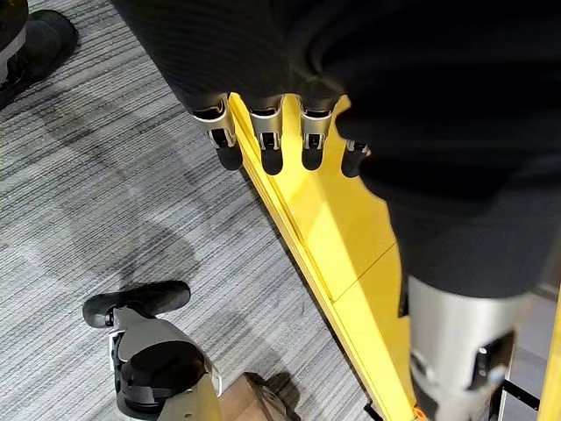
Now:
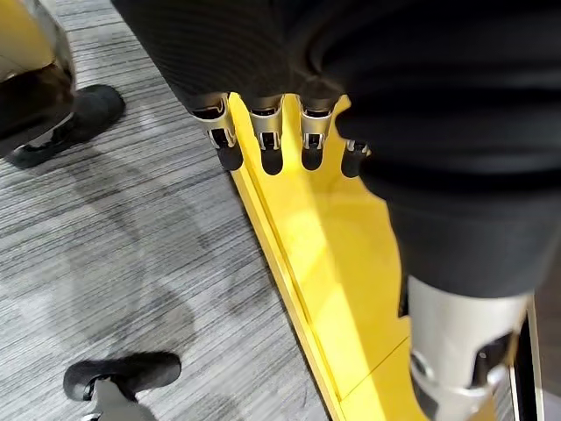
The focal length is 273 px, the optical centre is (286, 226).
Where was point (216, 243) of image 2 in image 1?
[203, 179]
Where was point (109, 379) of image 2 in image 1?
[125, 306]
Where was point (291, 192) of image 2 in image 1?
hidden
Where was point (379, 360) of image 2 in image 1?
[365, 268]
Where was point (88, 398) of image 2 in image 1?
[111, 324]
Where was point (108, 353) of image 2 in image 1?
[119, 286]
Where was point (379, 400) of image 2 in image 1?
[367, 300]
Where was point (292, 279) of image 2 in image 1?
[280, 202]
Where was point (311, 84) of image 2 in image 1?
on the gripper
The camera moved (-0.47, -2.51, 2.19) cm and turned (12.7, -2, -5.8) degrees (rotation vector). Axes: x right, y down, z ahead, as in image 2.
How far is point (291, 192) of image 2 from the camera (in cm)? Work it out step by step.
Match in image 1: hidden, so can't triangulate
Depth ≈ 47.1 cm
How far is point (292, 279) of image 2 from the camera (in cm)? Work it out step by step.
Match in image 1: (280, 202)
Lens distortion: small
Corrected for the turn = (280, 202) rotated by (-12.7, 2, 5.8) degrees = (289, 263)
Disparity in y = 263 − 279 = -16 px
Pixels from centre = 263 − 226 = 37 px
Depth = (focal length × move down − pixels from centre × move ahead) ÷ disparity = (273 × (-2.51) − 37 × 2.19) ÷ (-16) = (-685.23 − 81.03) ÷ (-16) = -766.26 ÷ (-16) = 47.9 cm
